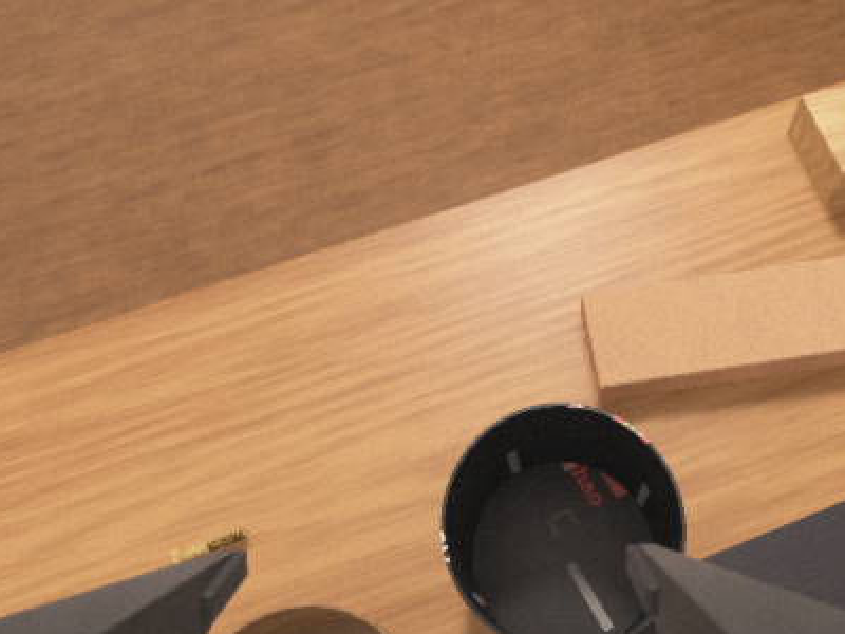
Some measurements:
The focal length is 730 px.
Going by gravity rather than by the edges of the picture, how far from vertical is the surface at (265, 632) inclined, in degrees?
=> 2
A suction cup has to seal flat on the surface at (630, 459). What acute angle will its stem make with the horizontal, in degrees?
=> 2
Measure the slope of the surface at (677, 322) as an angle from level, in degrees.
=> 0
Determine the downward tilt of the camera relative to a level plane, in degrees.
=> 62
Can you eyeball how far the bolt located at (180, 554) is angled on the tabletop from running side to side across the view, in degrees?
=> 17
